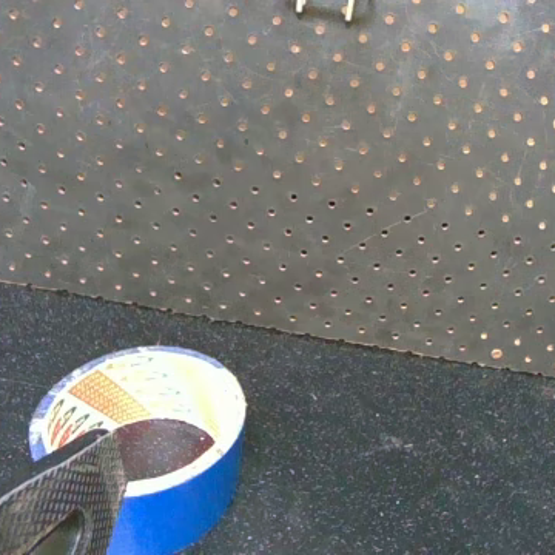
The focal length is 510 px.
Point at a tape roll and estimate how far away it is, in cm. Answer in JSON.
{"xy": [159, 393], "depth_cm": 25.9}
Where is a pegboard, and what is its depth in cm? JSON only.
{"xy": [495, 184], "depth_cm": 32.8}
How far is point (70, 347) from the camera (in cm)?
31.8
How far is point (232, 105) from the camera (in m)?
0.318
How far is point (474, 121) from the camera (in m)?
0.313
